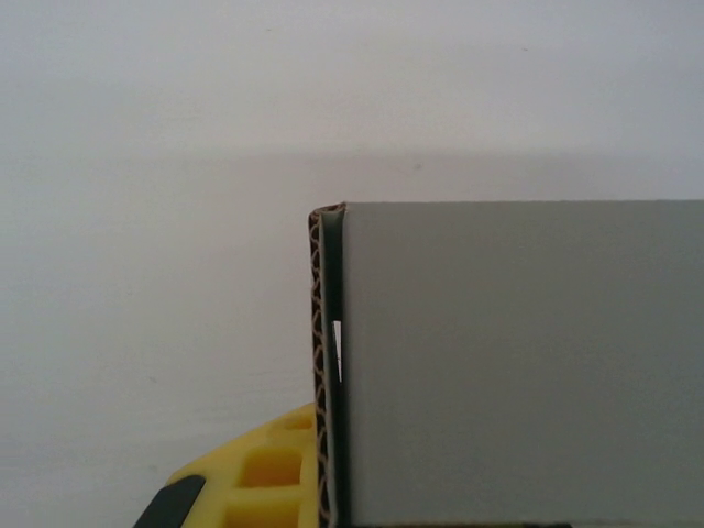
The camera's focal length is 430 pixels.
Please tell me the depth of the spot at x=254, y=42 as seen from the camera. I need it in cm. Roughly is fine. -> Roughly 29 centimeters.
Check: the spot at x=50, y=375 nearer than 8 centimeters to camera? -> no
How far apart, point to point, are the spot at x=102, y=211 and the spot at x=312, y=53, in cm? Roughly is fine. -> Best guess: 17 centimeters.
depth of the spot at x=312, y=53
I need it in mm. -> 296 millimeters or so.
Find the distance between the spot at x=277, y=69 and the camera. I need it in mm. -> About 283 millimeters.
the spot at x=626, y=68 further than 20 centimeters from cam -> yes
